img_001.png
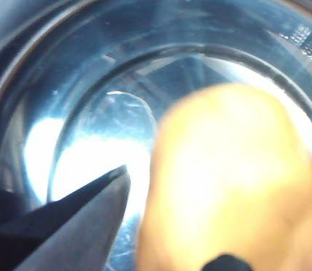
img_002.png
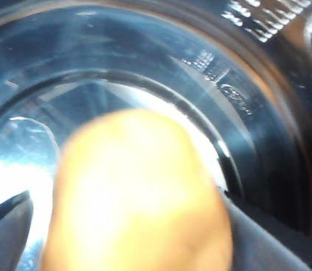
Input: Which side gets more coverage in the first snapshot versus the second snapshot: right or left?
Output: left
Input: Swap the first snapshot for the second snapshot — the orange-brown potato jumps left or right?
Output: left
